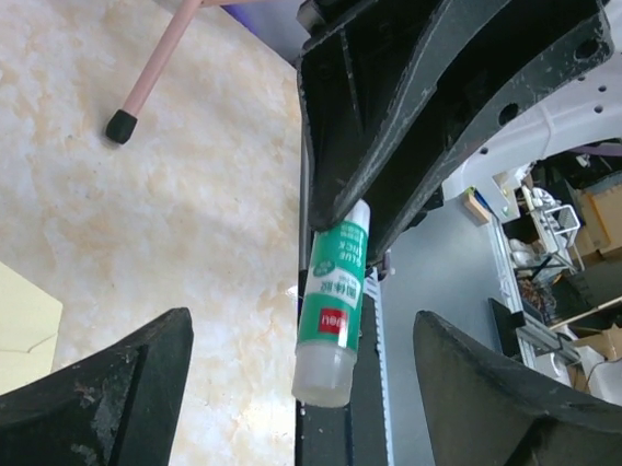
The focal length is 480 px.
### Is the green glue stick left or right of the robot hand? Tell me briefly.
Right, that's it.

